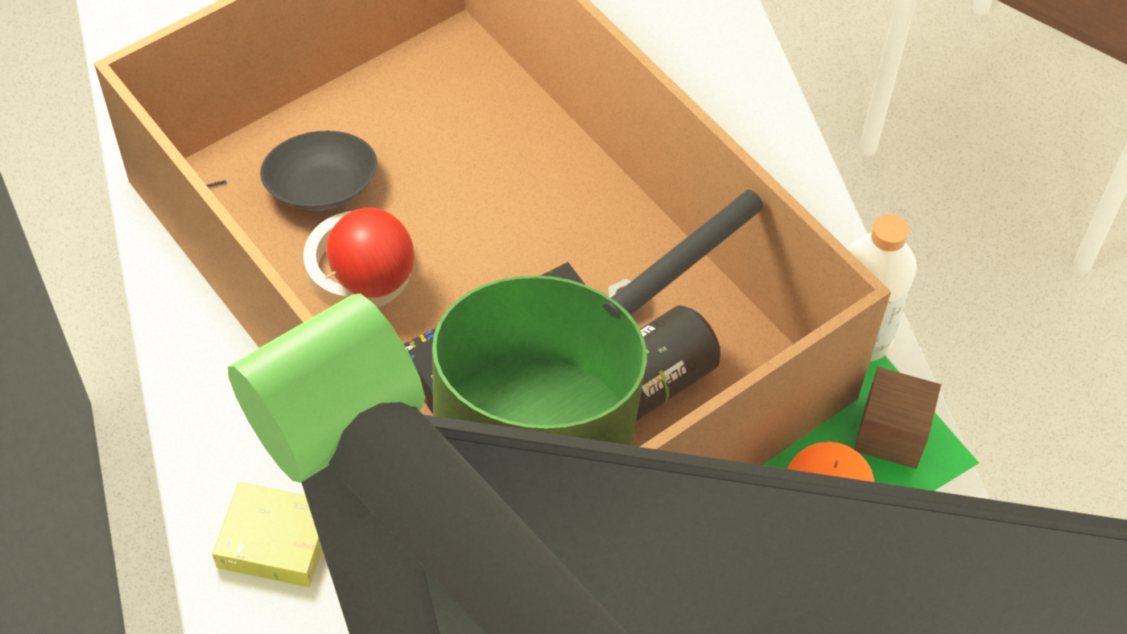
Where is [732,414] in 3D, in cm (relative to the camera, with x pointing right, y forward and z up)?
(13.4, 140.3, -7.8)

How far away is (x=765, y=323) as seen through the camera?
1.619 meters

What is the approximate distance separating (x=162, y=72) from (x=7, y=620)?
504mm

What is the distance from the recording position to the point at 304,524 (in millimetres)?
1469

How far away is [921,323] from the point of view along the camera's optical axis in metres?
2.634

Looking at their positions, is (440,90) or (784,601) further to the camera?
(440,90)

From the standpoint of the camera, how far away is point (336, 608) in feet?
4.778

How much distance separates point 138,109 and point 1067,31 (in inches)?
53.42

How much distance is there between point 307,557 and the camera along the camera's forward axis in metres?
1.453

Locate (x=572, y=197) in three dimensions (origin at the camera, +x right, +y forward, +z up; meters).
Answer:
(0.009, 1.695, 0.115)

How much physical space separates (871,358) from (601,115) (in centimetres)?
34.7

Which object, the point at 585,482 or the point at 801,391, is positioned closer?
the point at 585,482

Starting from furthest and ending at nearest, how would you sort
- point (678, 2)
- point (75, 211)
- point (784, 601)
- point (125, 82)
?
point (75, 211), point (678, 2), point (125, 82), point (784, 601)

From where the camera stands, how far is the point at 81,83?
2.860 m

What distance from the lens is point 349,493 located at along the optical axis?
2.937 feet

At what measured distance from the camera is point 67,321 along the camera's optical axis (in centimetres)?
260.4

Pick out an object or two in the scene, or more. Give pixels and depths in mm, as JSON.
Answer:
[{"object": "pot", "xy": [560, 345], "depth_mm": 1502}, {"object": "bowl", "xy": [319, 170], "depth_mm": 1701}]

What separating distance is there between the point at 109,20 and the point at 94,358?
867 millimetres
